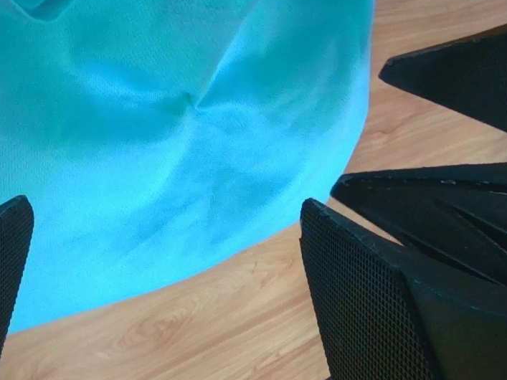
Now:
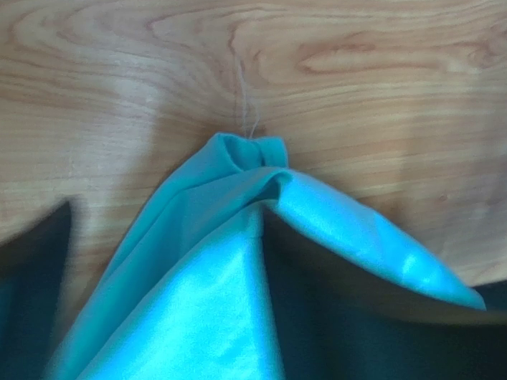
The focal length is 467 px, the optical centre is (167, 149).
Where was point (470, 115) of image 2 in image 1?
hidden
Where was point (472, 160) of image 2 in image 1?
hidden
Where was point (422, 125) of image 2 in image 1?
hidden
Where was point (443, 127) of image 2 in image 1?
hidden
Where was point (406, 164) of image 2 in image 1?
hidden
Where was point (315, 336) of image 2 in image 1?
on the gripper
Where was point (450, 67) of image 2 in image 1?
hidden
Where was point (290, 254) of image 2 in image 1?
on the gripper
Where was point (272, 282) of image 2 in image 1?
on the gripper
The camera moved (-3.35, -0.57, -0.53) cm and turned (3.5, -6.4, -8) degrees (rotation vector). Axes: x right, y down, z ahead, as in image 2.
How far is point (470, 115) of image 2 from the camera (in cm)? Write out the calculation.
Same point in image 1: hidden, so can't triangulate
Depth ~ 29.9 cm
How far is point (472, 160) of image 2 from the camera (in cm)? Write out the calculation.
Same point in image 1: hidden, so can't triangulate
Depth ~ 31.8 cm
